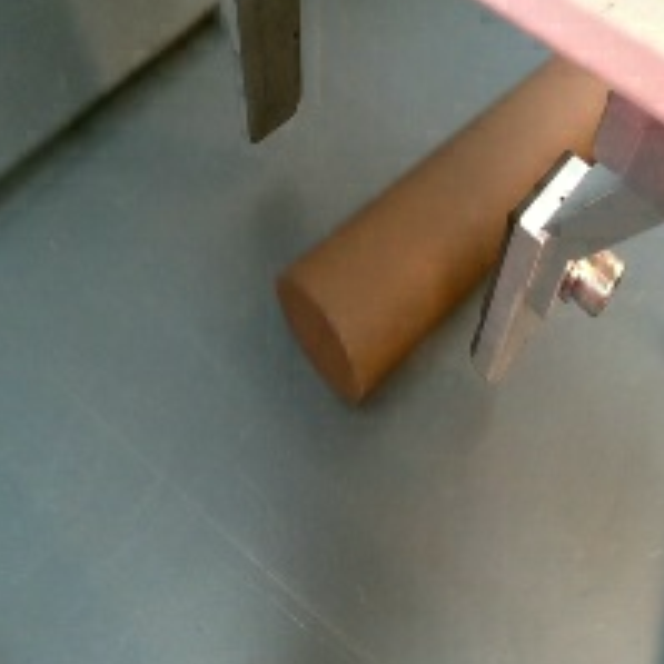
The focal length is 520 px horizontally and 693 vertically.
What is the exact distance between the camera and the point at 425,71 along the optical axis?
0.704 feet

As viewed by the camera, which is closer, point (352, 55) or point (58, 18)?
point (58, 18)

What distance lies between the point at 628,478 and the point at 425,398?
0.181 feet

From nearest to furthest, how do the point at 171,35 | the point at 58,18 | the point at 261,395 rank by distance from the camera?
the point at 261,395 < the point at 58,18 < the point at 171,35

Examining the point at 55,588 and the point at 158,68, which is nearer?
the point at 55,588

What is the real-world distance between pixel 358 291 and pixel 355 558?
0.048 meters

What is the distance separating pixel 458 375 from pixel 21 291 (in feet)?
0.419

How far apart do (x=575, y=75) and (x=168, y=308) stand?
0.485 ft

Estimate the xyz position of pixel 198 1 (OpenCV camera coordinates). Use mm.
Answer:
(-54, -100, 209)

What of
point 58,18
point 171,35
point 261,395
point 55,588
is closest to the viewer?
point 55,588

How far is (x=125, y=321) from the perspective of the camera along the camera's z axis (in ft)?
0.490

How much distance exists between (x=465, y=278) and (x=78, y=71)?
0.459 feet

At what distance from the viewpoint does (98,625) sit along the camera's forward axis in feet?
0.371

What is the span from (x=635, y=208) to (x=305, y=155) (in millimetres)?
118

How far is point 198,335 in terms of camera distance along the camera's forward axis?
149 mm

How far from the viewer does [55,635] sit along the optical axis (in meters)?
0.112

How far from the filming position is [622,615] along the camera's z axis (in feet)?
0.394

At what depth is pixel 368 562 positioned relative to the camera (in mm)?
123

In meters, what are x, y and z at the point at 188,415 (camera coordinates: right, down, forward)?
(-0.037, 0.016, 0.137)

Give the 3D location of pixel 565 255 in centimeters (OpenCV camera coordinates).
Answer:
(4.9, -1.2, 10.8)

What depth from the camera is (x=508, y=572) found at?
123 millimetres

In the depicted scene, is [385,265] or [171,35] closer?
[385,265]

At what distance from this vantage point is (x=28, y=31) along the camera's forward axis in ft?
0.548
